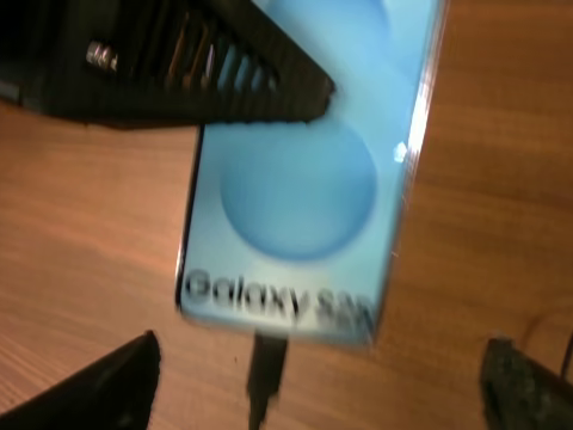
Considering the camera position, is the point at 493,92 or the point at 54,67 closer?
the point at 54,67

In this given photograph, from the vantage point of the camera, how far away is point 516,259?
30.8 cm

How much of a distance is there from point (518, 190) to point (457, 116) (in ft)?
0.317

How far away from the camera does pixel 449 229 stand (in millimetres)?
336

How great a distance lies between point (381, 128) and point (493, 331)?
0.248 metres

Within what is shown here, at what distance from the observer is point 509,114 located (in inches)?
14.06

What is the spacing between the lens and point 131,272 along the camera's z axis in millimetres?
434

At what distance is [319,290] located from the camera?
132 millimetres

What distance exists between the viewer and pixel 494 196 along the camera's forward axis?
33.3 centimetres

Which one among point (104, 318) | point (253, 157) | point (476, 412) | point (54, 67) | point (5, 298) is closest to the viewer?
point (54, 67)

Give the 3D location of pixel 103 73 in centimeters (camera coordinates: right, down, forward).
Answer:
(-4.9, -3.9, 10.9)

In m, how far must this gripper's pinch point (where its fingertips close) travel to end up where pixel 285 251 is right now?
0.044

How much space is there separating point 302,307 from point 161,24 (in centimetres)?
9.6

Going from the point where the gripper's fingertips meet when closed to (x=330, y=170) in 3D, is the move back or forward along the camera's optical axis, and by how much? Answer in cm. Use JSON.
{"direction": "forward", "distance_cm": 3.4}

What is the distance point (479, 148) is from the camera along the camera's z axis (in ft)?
1.164

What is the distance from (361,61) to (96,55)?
78 millimetres

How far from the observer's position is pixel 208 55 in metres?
0.116

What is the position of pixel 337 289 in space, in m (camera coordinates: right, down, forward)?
(0.018, 0.025, 0.131)

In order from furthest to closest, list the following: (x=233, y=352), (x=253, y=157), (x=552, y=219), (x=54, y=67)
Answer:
(x=233, y=352)
(x=552, y=219)
(x=253, y=157)
(x=54, y=67)

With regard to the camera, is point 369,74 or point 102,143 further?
point 102,143

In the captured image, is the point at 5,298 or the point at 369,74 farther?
the point at 5,298

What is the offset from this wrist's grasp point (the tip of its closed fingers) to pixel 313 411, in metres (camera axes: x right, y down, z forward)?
(0.015, 0.128, 0.225)

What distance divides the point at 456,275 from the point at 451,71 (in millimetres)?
221

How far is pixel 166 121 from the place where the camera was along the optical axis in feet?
0.402

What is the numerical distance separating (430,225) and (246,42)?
10.87 inches

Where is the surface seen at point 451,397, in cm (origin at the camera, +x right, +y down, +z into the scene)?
(12.9, 14.1, 28.9)

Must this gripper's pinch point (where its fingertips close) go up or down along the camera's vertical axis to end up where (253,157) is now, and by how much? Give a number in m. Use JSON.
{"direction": "up", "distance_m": 0.054}
